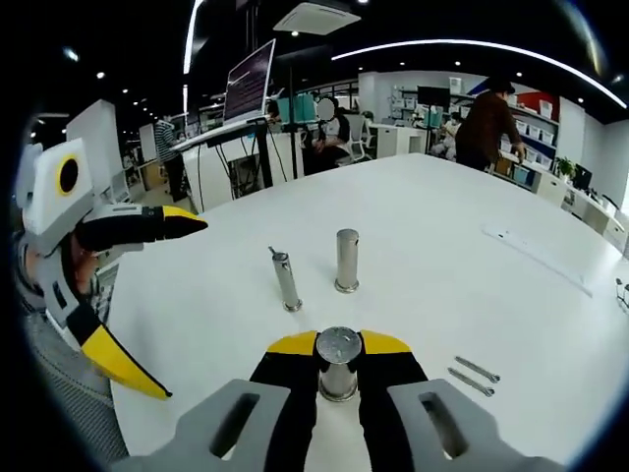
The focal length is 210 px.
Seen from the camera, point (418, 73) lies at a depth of 359.0 centimeters.
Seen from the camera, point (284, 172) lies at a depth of 196.3 centimeters.
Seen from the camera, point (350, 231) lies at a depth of 18.3 centimeters.
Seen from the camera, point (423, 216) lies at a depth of 34.0 centimeters.
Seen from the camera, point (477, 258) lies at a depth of 23.7 centimeters.
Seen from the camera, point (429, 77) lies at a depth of 347.3 centimeters.
